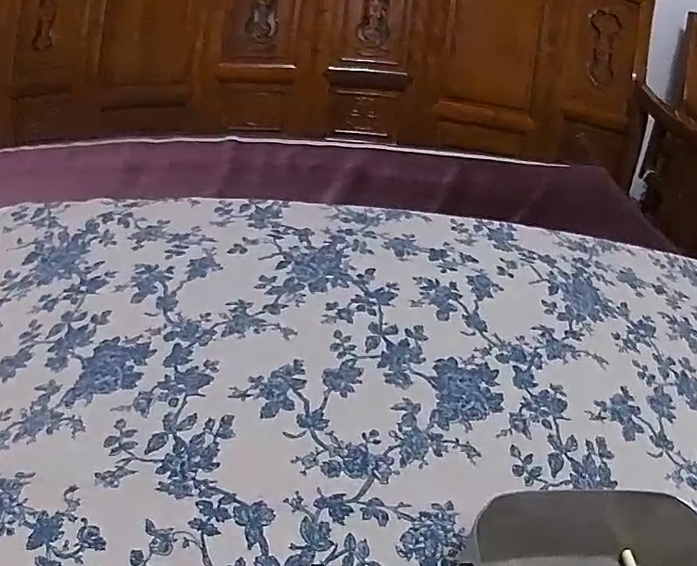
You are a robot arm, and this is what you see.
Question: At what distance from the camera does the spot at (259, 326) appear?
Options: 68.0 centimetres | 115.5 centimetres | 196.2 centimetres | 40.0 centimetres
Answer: 40.0 centimetres

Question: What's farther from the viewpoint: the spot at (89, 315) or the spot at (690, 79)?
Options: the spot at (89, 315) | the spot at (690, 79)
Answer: the spot at (690, 79)

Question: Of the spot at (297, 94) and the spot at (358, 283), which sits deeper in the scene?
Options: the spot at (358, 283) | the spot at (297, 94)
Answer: the spot at (297, 94)

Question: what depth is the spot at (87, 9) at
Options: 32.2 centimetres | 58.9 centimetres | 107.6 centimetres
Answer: 107.6 centimetres

